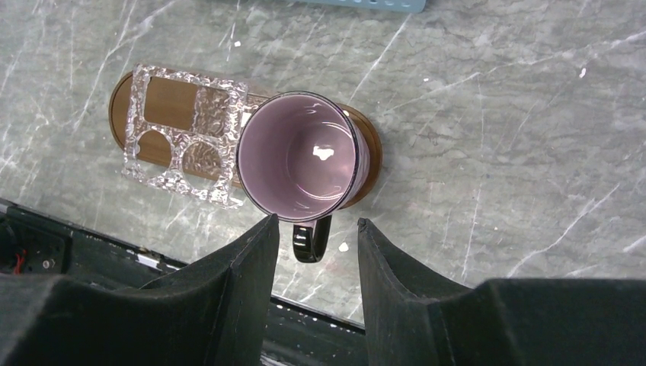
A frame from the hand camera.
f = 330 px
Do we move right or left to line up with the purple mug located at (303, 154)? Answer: left
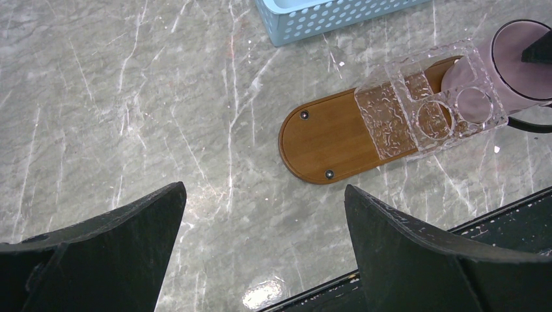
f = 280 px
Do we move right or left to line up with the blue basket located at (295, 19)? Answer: right
